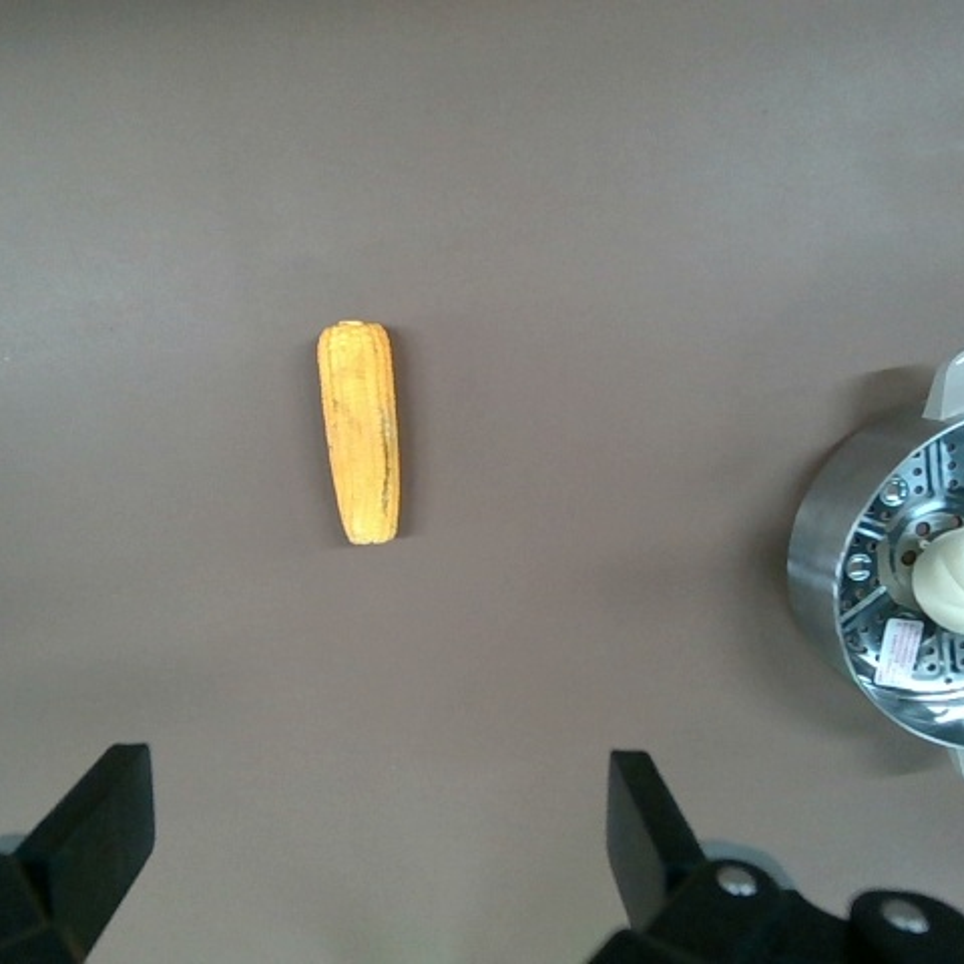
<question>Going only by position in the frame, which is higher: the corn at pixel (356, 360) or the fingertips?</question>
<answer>the corn at pixel (356, 360)</answer>
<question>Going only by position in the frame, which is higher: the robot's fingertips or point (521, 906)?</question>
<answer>the robot's fingertips</answer>
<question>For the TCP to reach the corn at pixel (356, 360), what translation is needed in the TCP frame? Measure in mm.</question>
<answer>41 mm to the left, 101 mm up, 370 mm forward</answer>
